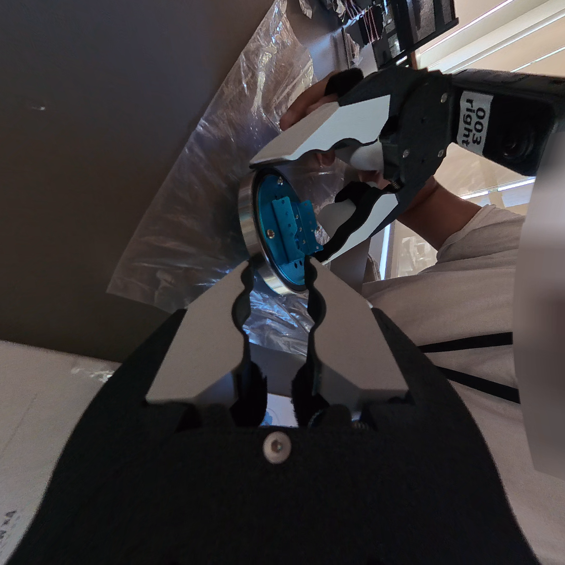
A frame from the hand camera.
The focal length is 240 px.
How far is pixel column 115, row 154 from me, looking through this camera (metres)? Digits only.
0.103
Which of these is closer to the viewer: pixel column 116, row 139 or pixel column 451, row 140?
pixel column 116, row 139
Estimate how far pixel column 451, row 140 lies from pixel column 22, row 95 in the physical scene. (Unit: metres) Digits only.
0.260
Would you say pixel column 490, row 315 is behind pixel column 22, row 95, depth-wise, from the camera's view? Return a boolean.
true
